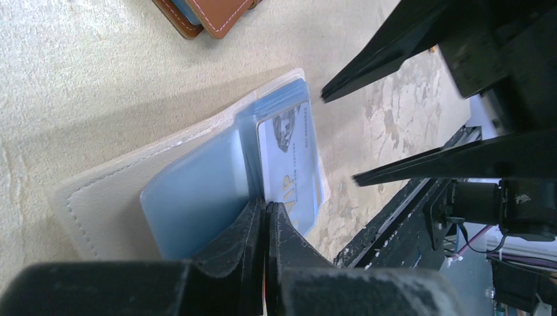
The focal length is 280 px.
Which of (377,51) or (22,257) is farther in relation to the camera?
(377,51)

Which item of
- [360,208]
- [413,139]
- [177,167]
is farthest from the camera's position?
[413,139]

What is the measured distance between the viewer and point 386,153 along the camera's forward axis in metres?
0.310

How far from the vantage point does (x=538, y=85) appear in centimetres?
11.7

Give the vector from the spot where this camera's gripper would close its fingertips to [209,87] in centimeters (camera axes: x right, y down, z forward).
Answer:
(-3.2, -6.4, 0.6)

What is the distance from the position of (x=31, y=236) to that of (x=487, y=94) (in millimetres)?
220

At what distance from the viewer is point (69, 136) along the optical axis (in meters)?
0.110

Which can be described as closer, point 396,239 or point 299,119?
point 299,119

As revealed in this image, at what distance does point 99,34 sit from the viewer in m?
0.117

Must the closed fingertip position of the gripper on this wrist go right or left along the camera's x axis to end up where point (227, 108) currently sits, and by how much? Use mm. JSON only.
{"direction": "left", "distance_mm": 24}

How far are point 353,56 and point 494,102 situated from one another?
13.7 cm

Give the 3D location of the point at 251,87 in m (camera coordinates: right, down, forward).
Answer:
(-0.020, -0.045, 0.174)

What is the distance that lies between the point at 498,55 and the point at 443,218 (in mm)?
325

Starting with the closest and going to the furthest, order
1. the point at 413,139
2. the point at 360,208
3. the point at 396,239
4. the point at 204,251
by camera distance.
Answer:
the point at 204,251 < the point at 360,208 < the point at 396,239 < the point at 413,139

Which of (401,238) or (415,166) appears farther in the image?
(401,238)

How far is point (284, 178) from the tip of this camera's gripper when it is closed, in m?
0.019

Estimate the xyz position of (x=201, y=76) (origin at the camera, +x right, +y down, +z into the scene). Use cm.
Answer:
(-4.4, -4.5, 15.0)

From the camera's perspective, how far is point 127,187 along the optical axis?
4.89 inches

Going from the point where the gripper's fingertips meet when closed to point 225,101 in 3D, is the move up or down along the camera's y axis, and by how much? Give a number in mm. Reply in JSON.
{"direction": "up", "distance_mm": 58}

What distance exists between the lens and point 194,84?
5.80 inches

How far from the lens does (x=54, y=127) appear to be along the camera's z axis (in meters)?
0.106

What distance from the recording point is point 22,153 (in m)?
0.100

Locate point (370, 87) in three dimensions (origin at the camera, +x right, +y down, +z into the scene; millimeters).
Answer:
(88, -73, 283)

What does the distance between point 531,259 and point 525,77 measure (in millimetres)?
724

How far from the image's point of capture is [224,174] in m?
0.123

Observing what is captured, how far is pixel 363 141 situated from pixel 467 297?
0.483m

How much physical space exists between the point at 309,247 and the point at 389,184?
0.841 feet
